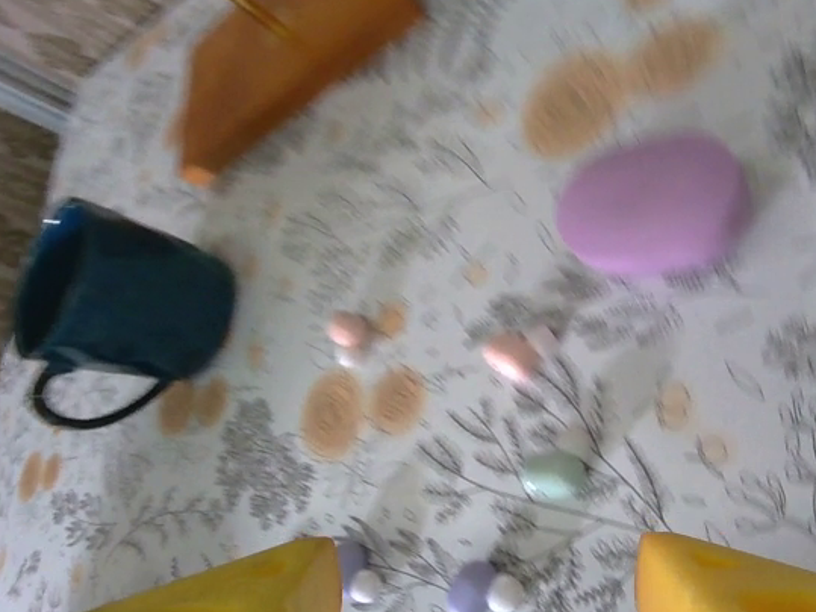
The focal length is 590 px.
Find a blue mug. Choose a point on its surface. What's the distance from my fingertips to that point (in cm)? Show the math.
Where the fingertips would meet: at (488, 565), depth ≈ 9.3 cm
Blue mug: at (118, 296), depth ≈ 29.4 cm
Forward = object depth − fingertip depth = 29.4 − 9.3 = 20.1 cm
Right of the fingertips ≈ -18.3 cm
Down from the fingertips ≈ -5.8 cm
Straight-line distance = √(forward² + right² + down²) = √(20.1² + (-18.3)² + (-5.8)²) = 27.8 cm
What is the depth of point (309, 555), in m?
0.08
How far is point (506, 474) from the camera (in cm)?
21.6
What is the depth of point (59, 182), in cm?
61.8
